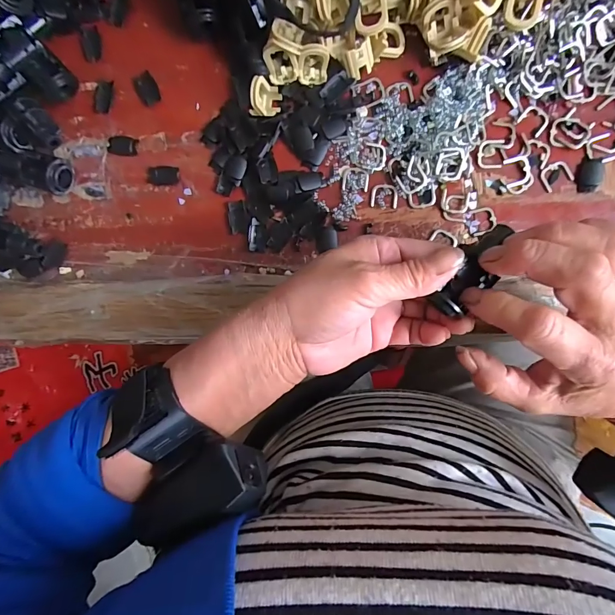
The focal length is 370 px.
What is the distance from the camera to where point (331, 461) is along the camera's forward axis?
0.269 m

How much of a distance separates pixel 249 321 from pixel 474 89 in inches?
8.68

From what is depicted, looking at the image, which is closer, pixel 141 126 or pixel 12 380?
pixel 141 126

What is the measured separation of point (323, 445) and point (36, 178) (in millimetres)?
294

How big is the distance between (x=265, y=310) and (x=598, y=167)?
249mm

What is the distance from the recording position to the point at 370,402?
0.321m

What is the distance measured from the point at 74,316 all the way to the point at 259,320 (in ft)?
0.580

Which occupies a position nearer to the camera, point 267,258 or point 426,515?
point 426,515

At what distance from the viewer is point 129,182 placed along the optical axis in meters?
0.290

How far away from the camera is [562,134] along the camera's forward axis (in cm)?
25.6

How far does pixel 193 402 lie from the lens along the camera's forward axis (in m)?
0.192

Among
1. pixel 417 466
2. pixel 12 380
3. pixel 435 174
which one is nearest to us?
pixel 417 466

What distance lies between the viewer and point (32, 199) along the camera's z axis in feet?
0.995

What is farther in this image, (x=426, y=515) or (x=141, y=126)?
(x=141, y=126)

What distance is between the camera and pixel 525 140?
25.9 cm

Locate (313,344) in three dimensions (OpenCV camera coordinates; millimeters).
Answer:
(3, 20, 196)

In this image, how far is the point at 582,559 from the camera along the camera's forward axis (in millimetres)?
136

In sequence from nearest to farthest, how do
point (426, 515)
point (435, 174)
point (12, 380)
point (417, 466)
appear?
point (426, 515)
point (417, 466)
point (435, 174)
point (12, 380)

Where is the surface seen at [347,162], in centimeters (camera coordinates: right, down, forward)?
(2.9, -10.6, 27.2)

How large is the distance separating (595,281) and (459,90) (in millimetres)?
172

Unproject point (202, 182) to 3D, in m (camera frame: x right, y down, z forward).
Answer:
(-0.079, -0.095, 0.284)

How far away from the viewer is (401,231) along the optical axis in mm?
272
